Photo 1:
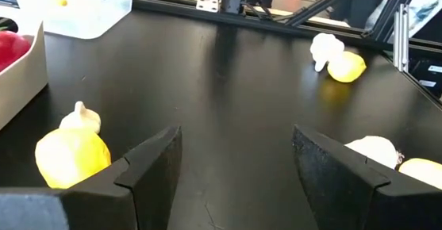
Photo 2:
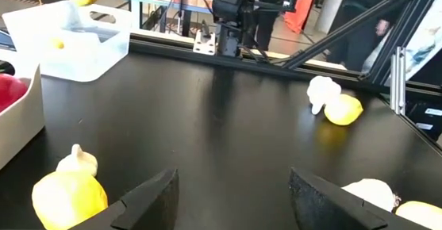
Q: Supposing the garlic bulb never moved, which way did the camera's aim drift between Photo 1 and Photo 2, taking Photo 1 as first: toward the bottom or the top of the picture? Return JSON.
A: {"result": "the top"}
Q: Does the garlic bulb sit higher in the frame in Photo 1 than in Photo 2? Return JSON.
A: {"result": "yes"}
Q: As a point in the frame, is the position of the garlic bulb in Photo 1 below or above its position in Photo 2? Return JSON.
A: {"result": "above"}
